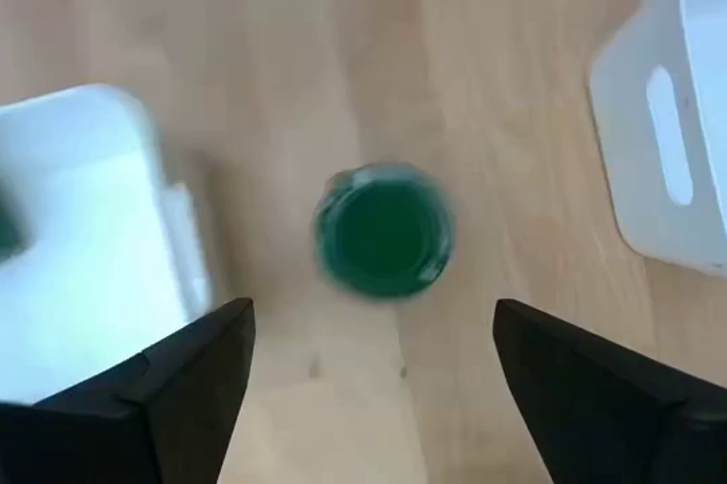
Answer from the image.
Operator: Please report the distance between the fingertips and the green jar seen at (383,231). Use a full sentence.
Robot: The green jar seen at (383,231) sits 1.5 inches from the gripper's fingertips.
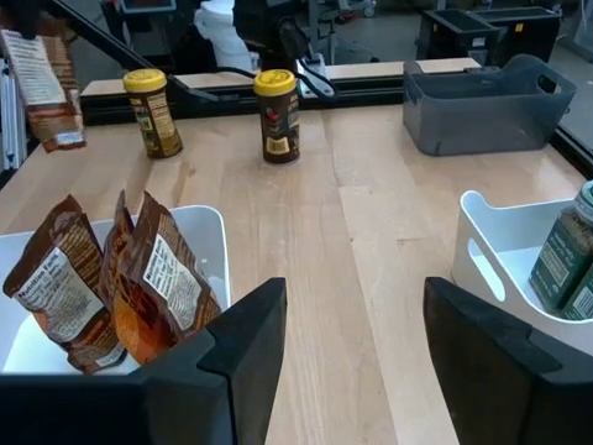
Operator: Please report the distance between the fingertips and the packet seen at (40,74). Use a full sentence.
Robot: The packet seen at (40,74) sits 15.5 inches from the gripper's fingertips.
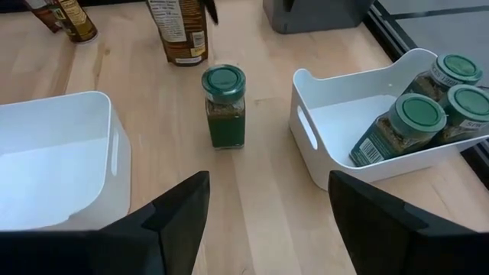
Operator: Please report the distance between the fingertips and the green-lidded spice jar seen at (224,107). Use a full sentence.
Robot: The green-lidded spice jar seen at (224,107) sits 6.2 inches from the gripper's fingertips.
